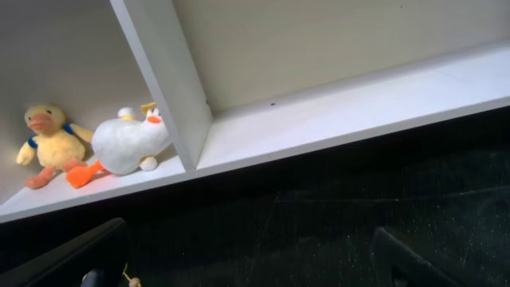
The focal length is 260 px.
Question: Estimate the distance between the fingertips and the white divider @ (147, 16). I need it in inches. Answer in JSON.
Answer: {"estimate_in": 11.3}

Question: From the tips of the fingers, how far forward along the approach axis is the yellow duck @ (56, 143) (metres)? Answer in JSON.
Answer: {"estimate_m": 0.285}

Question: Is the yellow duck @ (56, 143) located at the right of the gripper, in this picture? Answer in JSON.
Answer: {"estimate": false}

